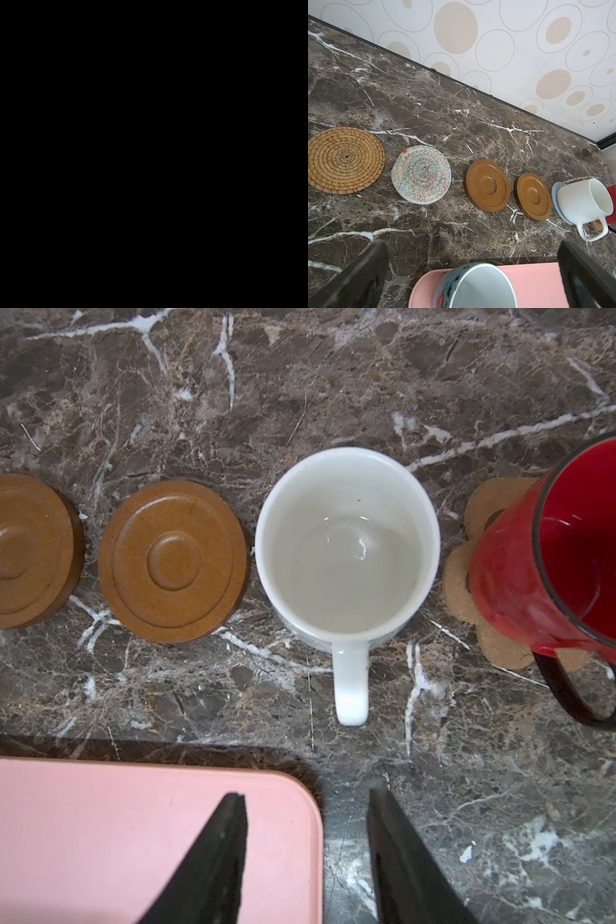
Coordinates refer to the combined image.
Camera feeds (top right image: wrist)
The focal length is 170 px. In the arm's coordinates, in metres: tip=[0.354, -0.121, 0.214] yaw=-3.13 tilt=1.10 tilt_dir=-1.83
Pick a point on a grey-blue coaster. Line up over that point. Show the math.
Grey-blue coaster: at (555, 193)
Going straight down, the gripper lands at: (404, 266)
Gap right in the image ≈ 0.360 m
Gap up in the image ≈ 0.159 m
Image right, in the arm's axes = (cos(yaw), sin(yaw)) = (cos(-3.13), sin(-3.13)) = (-1.000, -0.012)
Image up, in the arm's axes = (-sin(yaw), cos(yaw)) = (0.012, -1.000)
Move = gap right · image right + gap up · image up = 0.360 · (-1.000, -0.012) + 0.159 · (0.012, -1.000) = (-0.358, -0.163) m
Goal = tip + move = (0.354, -0.121) + (-0.358, -0.163) = (-0.004, -0.284) m
Length of the move = √((-0.358)² + (-0.163)²) = 0.393 m
Lined up to begin with (within 0.02 m)? 0.393 ≥ 0.02, so no
